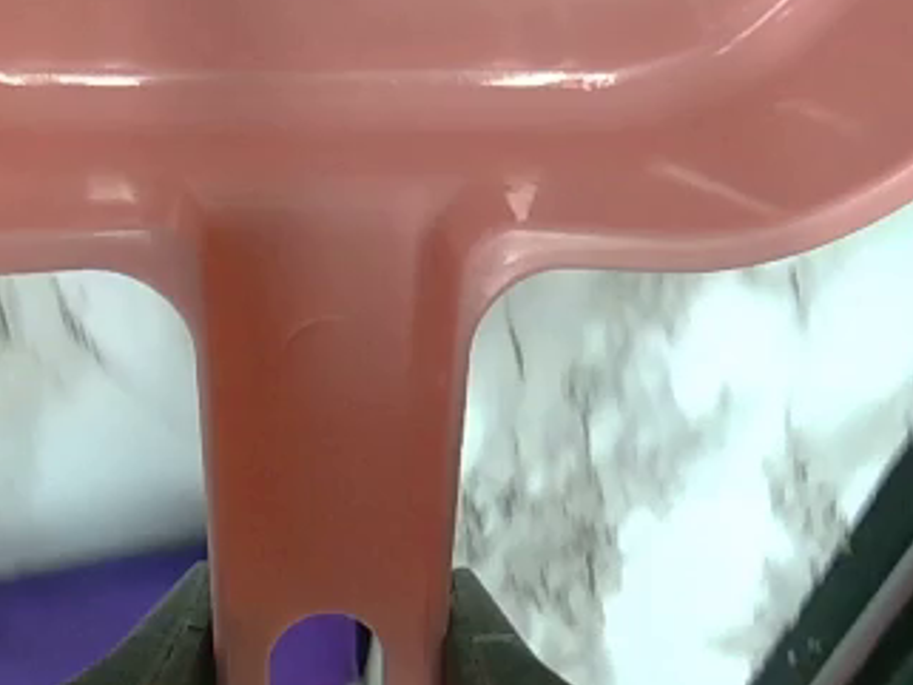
The camera depth at the dustpan at pixel (325, 7) is 12.3 cm.
